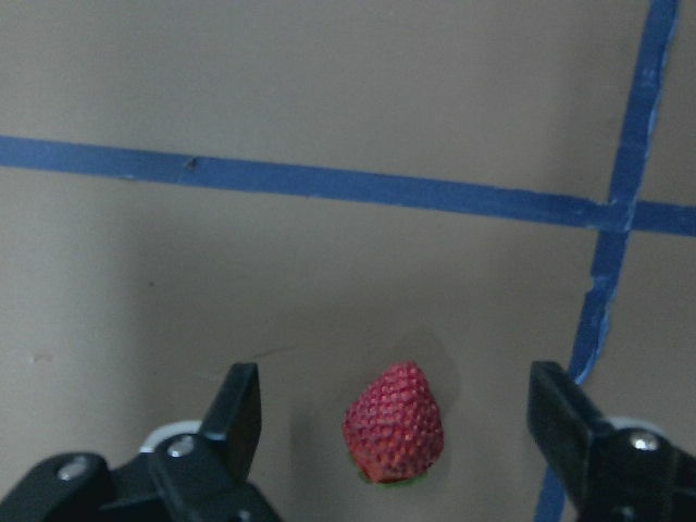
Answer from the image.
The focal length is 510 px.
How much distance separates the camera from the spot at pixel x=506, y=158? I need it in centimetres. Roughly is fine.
about 16 centimetres
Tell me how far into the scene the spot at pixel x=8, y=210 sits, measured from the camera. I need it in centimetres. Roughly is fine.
about 17 centimetres
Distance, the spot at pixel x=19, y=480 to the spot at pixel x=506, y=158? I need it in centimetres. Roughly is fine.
about 21 centimetres
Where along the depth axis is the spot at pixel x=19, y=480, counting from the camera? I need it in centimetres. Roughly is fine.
about 19 centimetres
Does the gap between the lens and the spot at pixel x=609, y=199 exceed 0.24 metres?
no
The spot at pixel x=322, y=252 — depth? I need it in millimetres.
about 168 millimetres
